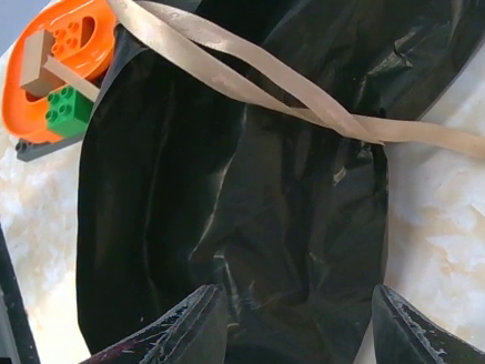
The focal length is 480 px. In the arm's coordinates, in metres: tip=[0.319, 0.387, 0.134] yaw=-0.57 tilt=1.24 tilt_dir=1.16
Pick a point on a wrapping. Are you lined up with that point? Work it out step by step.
Wrapping: pixel (260, 215)
Going straight down, the gripper lands at: (392, 337)
Error right in the picture ≈ -0.034 m
Error up in the picture ≈ 0.044 m
Picture right, in the arm's axes = (cos(yaw), sin(yaw)) = (cos(-0.57), sin(-0.57)) = (0.842, -0.540)
Picture up, in the arm's axes = (-sin(yaw), cos(yaw)) = (0.540, 0.842)
Move = error right × picture right + error up × picture up = -0.034 × (0.842, -0.540) + 0.044 × (0.540, 0.842) = (-0.005, 0.055) m
Goal = tip + move = (0.319, 0.387) + (-0.005, 0.055) = (0.314, 0.442) m
Length of the move = √((-0.005)² + 0.055²) = 0.055 m
Lined up (within 0.02 m)? 0.055 ≥ 0.02, so no
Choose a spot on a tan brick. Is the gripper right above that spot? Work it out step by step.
Tan brick: pixel (40, 51)
Going straight down, the gripper lands at: (392, 337)
Error right in the picture ≈ -0.270 m
Error up in the picture ≈ 0.240 m
Picture right, in the arm's axes = (cos(yaw), sin(yaw)) = (cos(-0.57), sin(-0.57)) = (0.842, -0.540)
Picture up, in the arm's axes = (-sin(yaw), cos(yaw)) = (0.540, 0.842)
Move = error right × picture right + error up × picture up = -0.270 × (0.842, -0.540) + 0.240 × (0.540, 0.842) = (-0.098, 0.348) m
Goal = tip + move = (0.319, 0.387) + (-0.098, 0.348) = (0.221, 0.735) m
Length of the move = √((-0.098)² + 0.348²) = 0.362 m
Lined up (within 0.02 m)? 0.362 ≥ 0.02, so no
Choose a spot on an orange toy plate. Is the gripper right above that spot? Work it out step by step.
Orange toy plate: pixel (24, 110)
Going straight down, the gripper lands at: (392, 337)
Error right in the picture ≈ -0.297 m
Error up in the picture ≈ 0.199 m
Picture right, in the arm's axes = (cos(yaw), sin(yaw)) = (cos(-0.57), sin(-0.57)) = (0.842, -0.540)
Picture up, in the arm's axes = (-sin(yaw), cos(yaw)) = (0.540, 0.842)
Move = error right × picture right + error up × picture up = -0.297 × (0.842, -0.540) + 0.199 × (0.540, 0.842) = (-0.143, 0.328) m
Goal = tip + move = (0.319, 0.387) + (-0.143, 0.328) = (0.176, 0.715) m
Length of the move = √((-0.143)² + 0.328²) = 0.358 m
Lined up (within 0.02 m)? 0.358 ≥ 0.02, so no
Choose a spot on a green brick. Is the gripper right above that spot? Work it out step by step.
Green brick: pixel (69, 104)
Going straight down, the gripper lands at: (392, 337)
Error right in the picture ≈ -0.239 m
Error up in the picture ≈ 0.188 m
Picture right, in the arm's axes = (cos(yaw), sin(yaw)) = (cos(-0.57), sin(-0.57)) = (0.842, -0.540)
Picture up, in the arm's axes = (-sin(yaw), cos(yaw)) = (0.540, 0.842)
Move = error right × picture right + error up × picture up = -0.239 × (0.842, -0.540) + 0.188 × (0.540, 0.842) = (-0.100, 0.287) m
Goal = tip + move = (0.319, 0.387) + (-0.100, 0.287) = (0.219, 0.674) m
Length of the move = √((-0.100)² + 0.287²) = 0.304 m
Lined up (within 0.02 m)? 0.304 ≥ 0.02, so no
